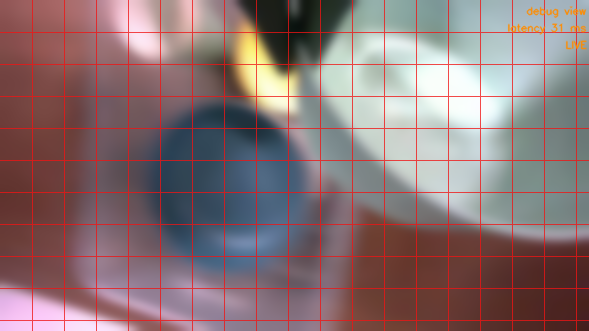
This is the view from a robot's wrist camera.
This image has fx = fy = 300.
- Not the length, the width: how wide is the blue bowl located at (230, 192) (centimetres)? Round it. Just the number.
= 20
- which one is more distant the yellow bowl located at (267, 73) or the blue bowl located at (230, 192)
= blue bowl
